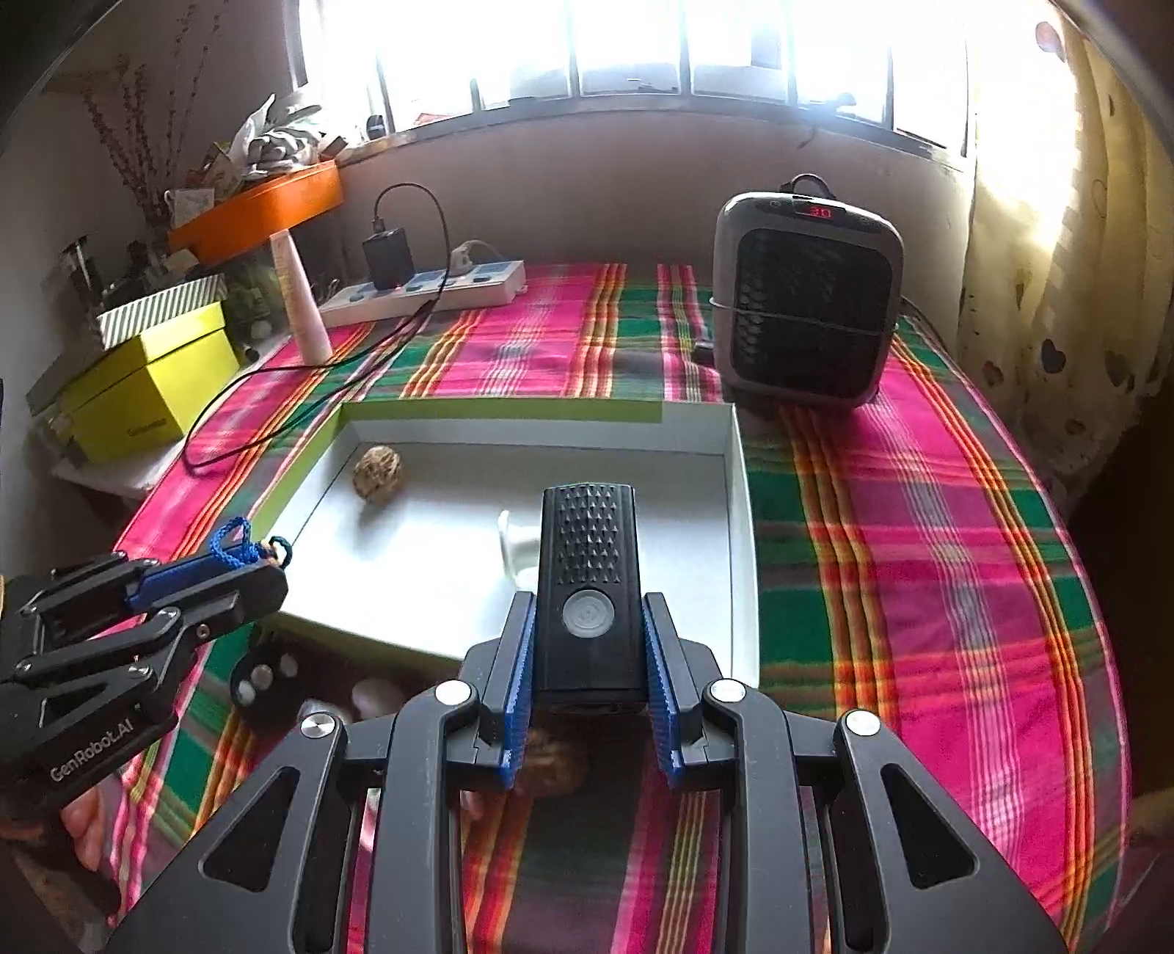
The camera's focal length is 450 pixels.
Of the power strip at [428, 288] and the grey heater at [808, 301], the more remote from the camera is the power strip.
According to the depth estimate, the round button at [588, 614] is 109 mm from the camera.
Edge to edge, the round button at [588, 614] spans 13 mm.
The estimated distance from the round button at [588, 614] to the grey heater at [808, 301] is 217 mm.
